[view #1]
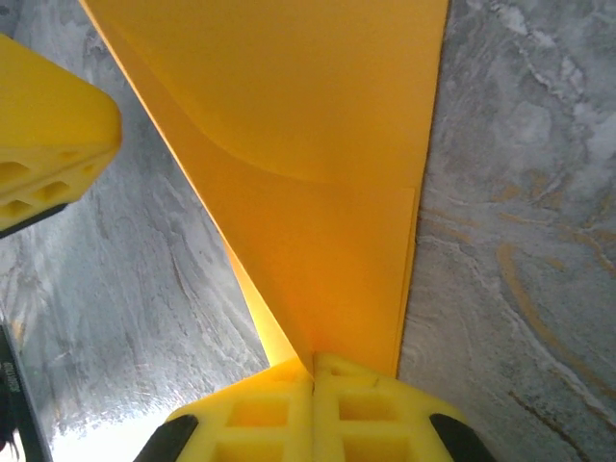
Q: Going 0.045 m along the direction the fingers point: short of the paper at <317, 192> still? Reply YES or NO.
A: NO.
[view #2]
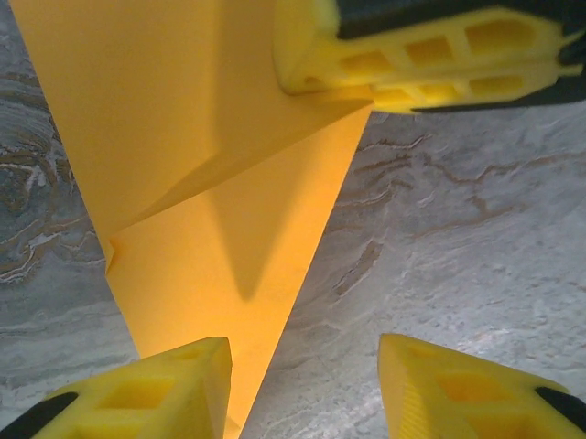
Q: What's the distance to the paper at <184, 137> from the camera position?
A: About 0.114 m.
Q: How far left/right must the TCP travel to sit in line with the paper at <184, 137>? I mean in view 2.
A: Left 0.038 m.
